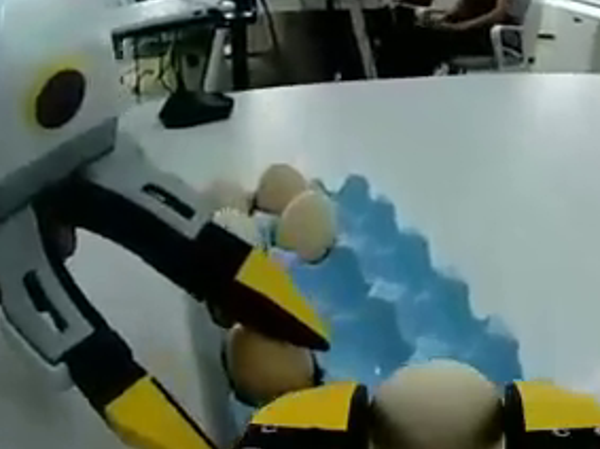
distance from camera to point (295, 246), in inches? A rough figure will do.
11
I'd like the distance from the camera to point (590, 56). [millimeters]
2339
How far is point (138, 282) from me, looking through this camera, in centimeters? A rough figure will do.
31
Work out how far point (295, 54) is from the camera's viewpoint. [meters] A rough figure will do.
2.20
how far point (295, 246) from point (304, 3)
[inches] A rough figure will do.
77
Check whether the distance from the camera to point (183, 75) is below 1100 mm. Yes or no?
No.
